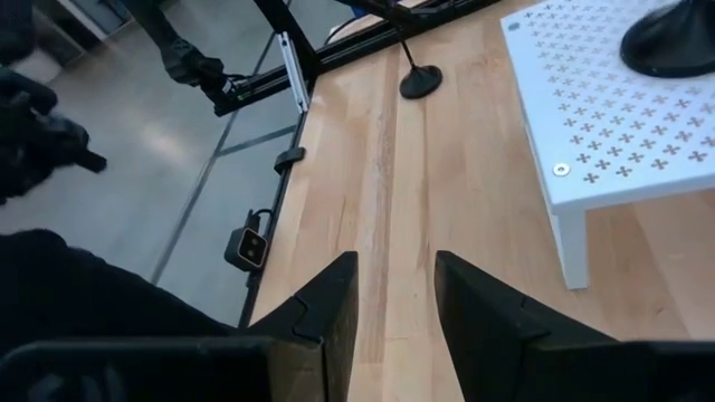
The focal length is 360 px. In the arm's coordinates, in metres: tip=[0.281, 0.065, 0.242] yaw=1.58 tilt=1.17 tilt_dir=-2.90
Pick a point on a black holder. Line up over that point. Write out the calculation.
Black holder: at (668, 40)
Where the gripper would land: below the image
Gap right in the image ≈ 0.157 m
Gap up in the image ≈ 0.167 m
Image right, in the arm's axes = (cos(yaw), sin(yaw)) = (cos(1.58), sin(1.58)) = (-0.009, 1.000)
Image up, in the arm's axes = (-sin(yaw), cos(yaw)) = (-1.000, -0.009)
Move = gap right * image right + gap up * image up = 0.157 * (-0.009, 1.000) + 0.167 * (-1.000, -0.009) = (-0.168, 0.155) m
New position = tip + move = (0.281, 0.065) + (-0.168, 0.155) = (0.113, 0.220) m
Distance to move = sqrt((-0.168)^2 + 0.155^2) = 0.229 m
Lined up before moving (within 0.02 m)? 0.229 >= 0.02, so no
